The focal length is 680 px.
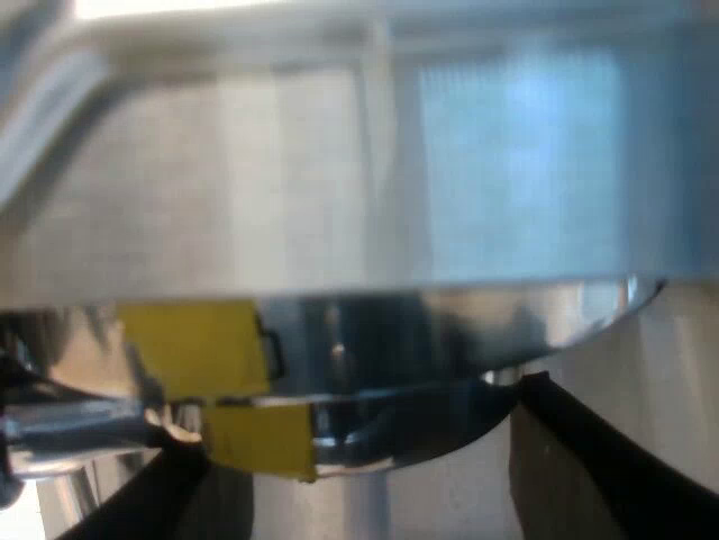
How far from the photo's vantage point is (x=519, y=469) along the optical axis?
113 mm

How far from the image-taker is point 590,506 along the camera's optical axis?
0.083m

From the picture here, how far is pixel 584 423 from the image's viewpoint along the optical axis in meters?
0.094

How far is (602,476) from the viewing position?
0.082 m

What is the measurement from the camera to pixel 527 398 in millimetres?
107

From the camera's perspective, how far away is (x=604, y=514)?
0.258 feet

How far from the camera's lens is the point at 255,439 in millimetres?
88

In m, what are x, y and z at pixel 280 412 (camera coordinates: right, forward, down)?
(-0.011, 0.087, 0.016)

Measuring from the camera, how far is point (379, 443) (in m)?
0.093

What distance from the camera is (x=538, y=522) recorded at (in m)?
0.106
